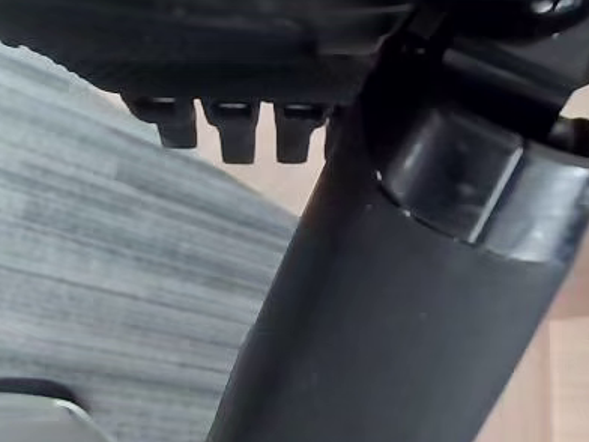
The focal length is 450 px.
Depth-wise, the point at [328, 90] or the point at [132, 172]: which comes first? The point at [328, 90]
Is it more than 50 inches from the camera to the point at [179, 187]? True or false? False
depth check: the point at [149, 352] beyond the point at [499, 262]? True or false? True
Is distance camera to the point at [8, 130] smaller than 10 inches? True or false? False
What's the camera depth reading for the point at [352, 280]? About 1.9 inches
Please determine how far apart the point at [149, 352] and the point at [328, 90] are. About 20.0 inches
